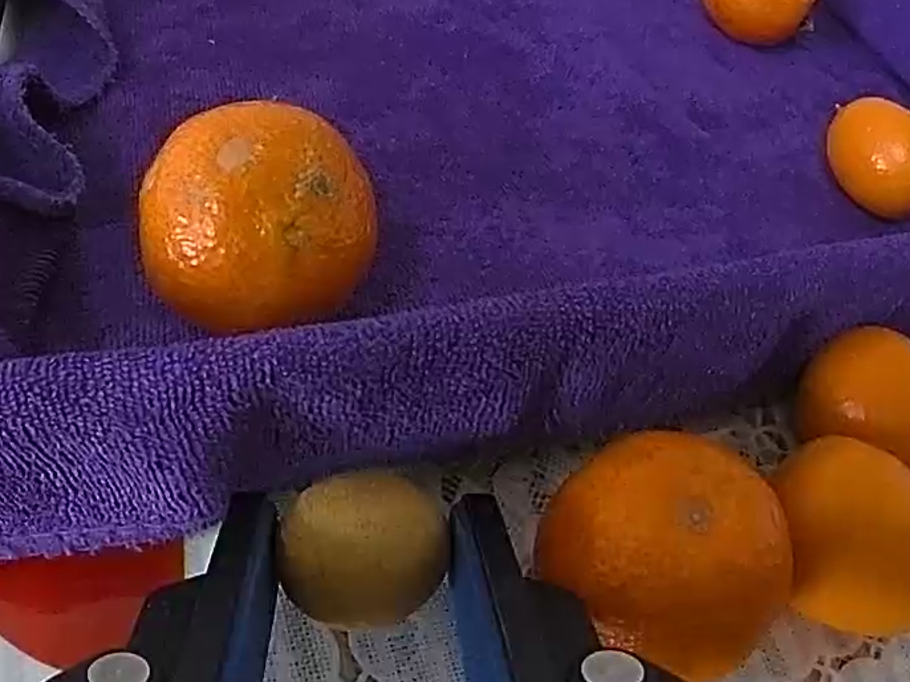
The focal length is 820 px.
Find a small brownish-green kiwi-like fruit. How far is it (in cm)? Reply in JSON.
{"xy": [362, 544], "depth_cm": 10.7}
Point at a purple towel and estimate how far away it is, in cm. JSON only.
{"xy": [508, 133], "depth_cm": 20.2}
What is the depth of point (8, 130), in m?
0.155
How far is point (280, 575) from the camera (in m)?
0.111
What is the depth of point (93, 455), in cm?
10.5
